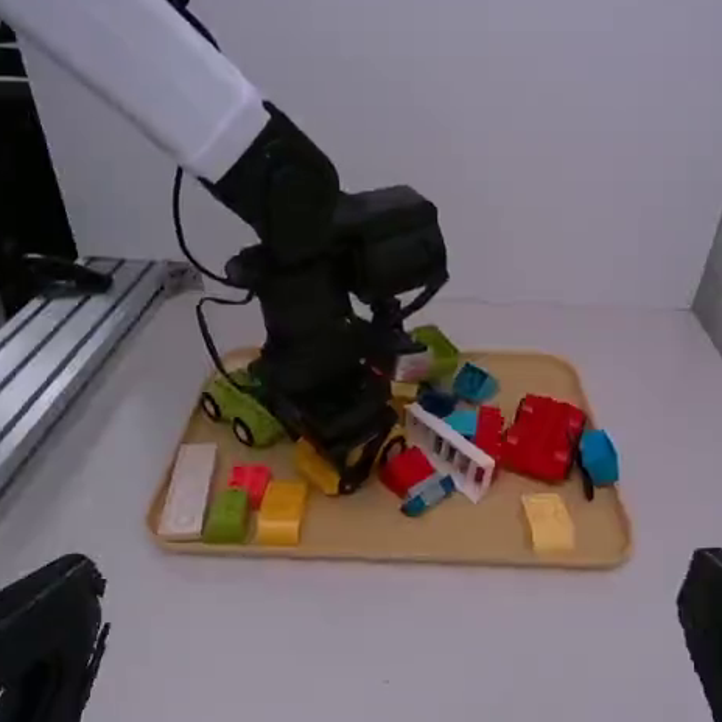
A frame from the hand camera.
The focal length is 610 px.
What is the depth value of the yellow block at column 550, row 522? 46.8 cm
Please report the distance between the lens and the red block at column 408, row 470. 50.0 cm
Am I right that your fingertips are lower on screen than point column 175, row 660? no
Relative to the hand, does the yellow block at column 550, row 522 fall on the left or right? right
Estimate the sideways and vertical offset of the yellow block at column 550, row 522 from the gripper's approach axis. right: 12.0 cm and down: 24.2 cm
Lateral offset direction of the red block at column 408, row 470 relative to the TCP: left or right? right
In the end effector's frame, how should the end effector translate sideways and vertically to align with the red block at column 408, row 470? right: 1.2 cm and down: 22.5 cm
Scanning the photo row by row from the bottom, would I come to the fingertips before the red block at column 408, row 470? yes
